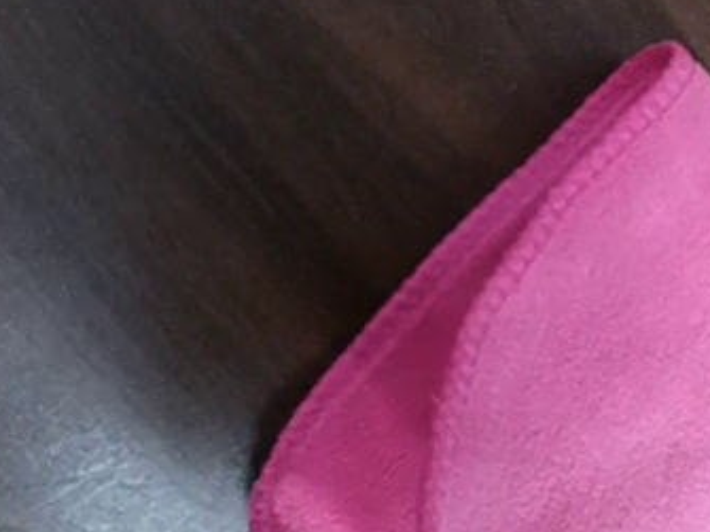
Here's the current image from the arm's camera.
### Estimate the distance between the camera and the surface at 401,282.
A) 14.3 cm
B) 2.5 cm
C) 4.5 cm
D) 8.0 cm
A

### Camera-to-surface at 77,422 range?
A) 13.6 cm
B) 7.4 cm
A

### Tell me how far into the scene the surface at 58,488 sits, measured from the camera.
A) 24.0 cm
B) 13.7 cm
B

